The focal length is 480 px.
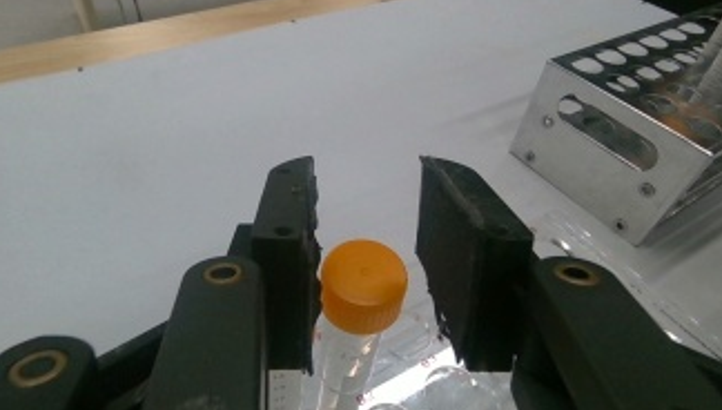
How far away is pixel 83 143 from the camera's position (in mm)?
307

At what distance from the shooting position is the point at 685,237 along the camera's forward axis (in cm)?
31.2

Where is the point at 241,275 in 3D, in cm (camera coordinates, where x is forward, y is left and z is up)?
(7.0, 1.8, -1.0)

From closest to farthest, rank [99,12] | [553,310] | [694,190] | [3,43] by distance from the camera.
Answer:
[553,310] → [694,190] → [99,12] → [3,43]

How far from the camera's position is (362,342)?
0.334ft

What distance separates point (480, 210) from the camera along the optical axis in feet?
0.280

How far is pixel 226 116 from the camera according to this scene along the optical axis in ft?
1.133

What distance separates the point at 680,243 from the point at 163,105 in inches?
13.91

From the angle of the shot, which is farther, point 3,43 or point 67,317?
point 3,43

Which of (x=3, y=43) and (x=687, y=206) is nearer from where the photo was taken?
(x=687, y=206)

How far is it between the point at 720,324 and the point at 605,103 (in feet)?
0.423

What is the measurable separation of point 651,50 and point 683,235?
0.118m

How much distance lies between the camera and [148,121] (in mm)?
331

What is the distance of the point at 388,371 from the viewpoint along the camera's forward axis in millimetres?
216

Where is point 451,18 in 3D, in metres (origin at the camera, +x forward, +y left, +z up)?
(0.496, -0.091, 0.190)

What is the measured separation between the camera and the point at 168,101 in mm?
350

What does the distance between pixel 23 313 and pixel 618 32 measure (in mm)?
565

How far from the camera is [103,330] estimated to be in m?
0.219

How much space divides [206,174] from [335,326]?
221 millimetres

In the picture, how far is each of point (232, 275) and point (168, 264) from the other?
0.198 m

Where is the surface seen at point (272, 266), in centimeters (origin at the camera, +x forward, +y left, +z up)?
(7.8, 1.5, -1.0)

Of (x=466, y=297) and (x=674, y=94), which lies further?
(x=674, y=94)

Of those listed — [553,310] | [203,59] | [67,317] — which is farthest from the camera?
[203,59]
